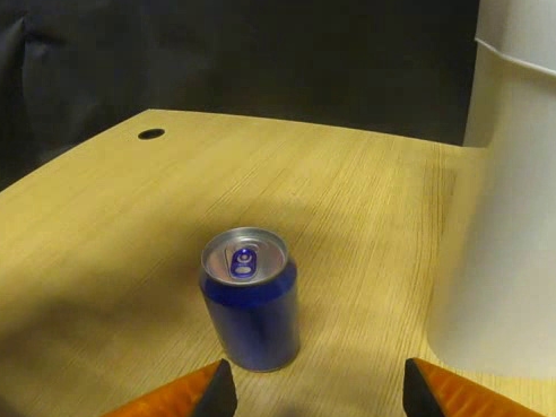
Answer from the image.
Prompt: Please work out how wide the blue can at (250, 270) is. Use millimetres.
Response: Something like 55 millimetres.

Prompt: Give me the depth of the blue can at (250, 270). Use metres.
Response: Depth: 0.210 metres.

